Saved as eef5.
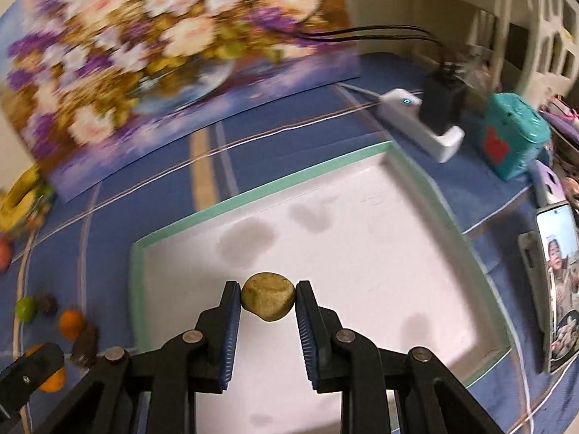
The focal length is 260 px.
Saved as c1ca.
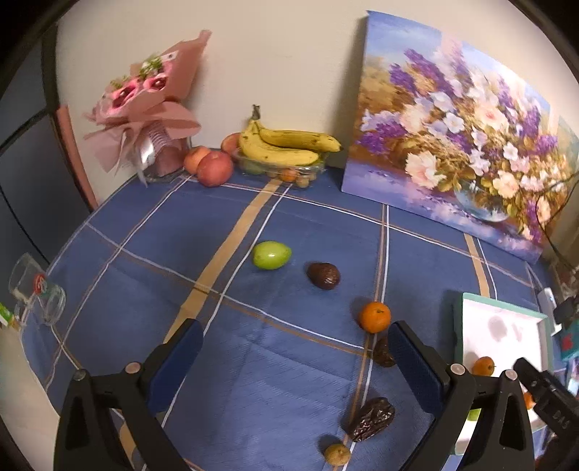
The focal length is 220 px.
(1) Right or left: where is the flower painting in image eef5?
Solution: left
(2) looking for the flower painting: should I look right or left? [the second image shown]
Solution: right
